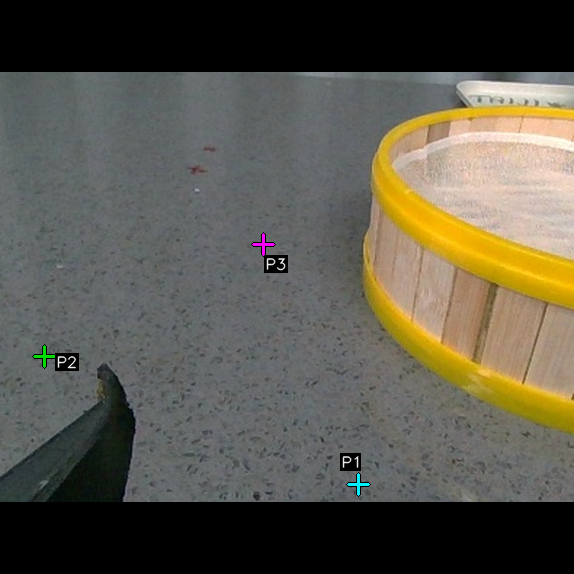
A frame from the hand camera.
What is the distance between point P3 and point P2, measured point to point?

13.7 centimetres.

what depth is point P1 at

19.1 centimetres.

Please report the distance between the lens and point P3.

33.6 centimetres.

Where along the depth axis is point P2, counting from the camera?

24.6 centimetres.

